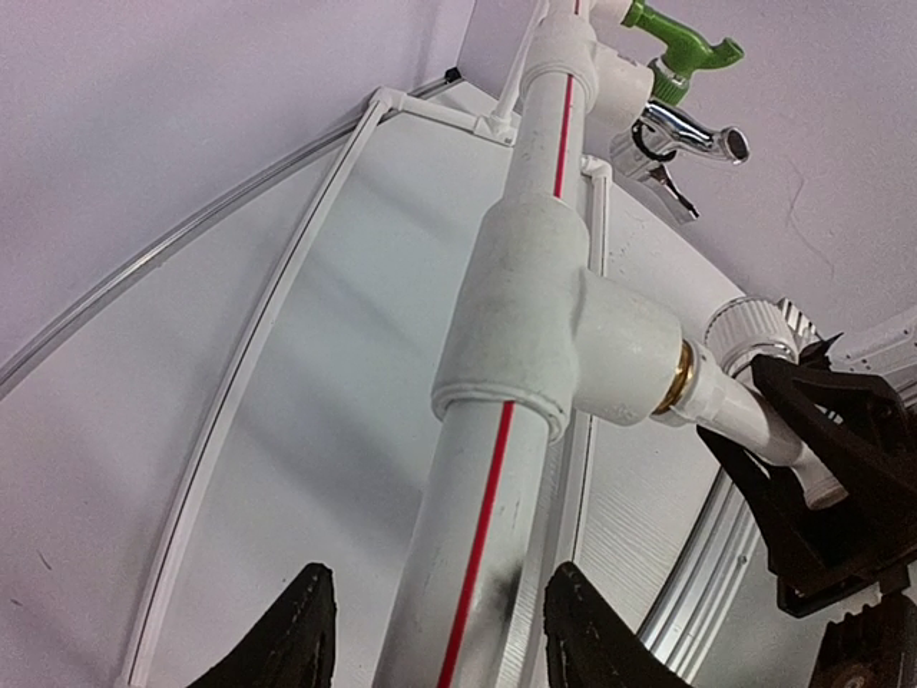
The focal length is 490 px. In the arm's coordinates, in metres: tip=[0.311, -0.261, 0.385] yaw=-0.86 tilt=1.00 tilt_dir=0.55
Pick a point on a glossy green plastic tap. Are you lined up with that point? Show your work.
Glossy green plastic tap: pixel (689, 53)
Where the gripper would land if lowered vertically: (447, 583)
Gap right in the picture ≈ 0.189 m
Gap up in the picture ≈ 0.331 m
Picture right, in the arm's axes = (cos(yaw), sin(yaw)) = (cos(-0.86), sin(-0.86)) = (0.652, -0.758)
Picture up, in the arm's axes = (-sin(yaw), cos(yaw)) = (0.758, 0.652)
Move = gap right × picture right + gap up × picture up = 0.189 × (0.652, -0.758) + 0.331 × (0.758, 0.652) = (0.374, 0.073) m
New position = tip + move = (0.311, -0.261) + (0.374, 0.073) = (0.685, -0.188) m
Length of the move = √(0.374² + 0.073²) = 0.381 m
Lined up (within 0.02 m)? 0.381 ≥ 0.02, so no
